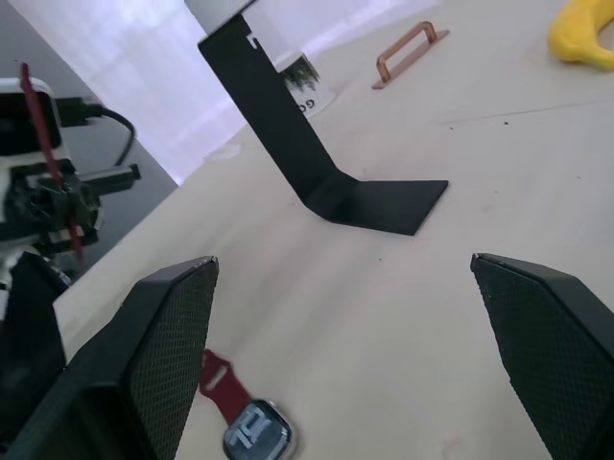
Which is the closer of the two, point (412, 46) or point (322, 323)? Point (322, 323) is closer to the camera.
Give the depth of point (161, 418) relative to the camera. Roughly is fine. The depth is 65 millimetres.
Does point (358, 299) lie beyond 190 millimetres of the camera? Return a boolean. True
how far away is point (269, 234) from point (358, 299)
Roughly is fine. Roughly 155 millimetres in a straight line.
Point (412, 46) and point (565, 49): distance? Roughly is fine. I'd say 290 millimetres.
